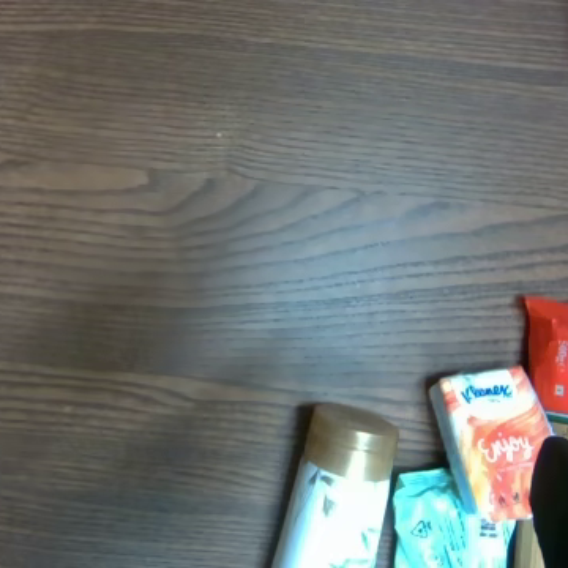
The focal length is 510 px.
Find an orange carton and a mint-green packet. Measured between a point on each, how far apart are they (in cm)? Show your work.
Orange carton: pixel (491, 415), depth ~ 27.9 cm
Mint-green packet: pixel (448, 538), depth ~ 28.0 cm
Difference across the image ~ 7.2 cm
Depth difference = 28.0 - 27.9 = 0.1 cm
Distance = sqrt(difference across the image**2 + depth difference**2) = sqrt(7.2**2 + 0.1**2) = 7.2 cm
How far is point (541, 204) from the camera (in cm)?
32.0
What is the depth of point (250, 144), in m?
0.315
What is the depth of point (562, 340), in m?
0.289
